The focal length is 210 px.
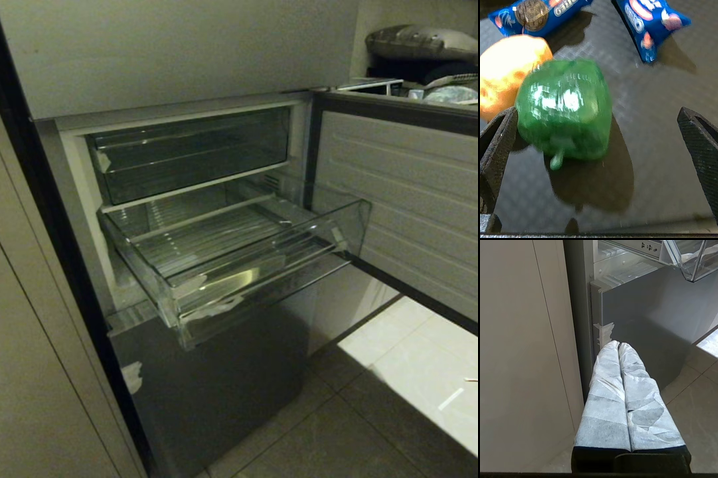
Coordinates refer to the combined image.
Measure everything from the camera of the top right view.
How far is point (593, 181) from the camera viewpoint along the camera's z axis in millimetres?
203

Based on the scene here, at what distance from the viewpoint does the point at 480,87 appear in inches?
7.46

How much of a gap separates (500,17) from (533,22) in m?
0.039

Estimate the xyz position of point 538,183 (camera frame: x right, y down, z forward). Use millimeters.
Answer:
(-57, 61, 198)

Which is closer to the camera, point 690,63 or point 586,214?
point 586,214

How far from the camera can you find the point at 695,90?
0.816 ft

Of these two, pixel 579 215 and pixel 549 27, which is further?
pixel 549 27

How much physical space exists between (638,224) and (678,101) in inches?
5.23

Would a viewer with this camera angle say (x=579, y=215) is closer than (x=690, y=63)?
Yes

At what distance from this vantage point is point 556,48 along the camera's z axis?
0.860 feet

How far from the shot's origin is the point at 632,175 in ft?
0.679

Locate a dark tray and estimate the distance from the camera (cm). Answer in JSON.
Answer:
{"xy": [667, 109], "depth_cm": 23.7}

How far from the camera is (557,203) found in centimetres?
19.3

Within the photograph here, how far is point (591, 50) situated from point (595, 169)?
0.145 metres

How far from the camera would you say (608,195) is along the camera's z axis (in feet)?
0.651

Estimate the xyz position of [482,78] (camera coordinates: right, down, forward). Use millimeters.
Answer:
(-105, -37, 187)

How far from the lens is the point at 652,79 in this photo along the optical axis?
0.825 feet

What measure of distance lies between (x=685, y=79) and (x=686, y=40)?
5.9 cm
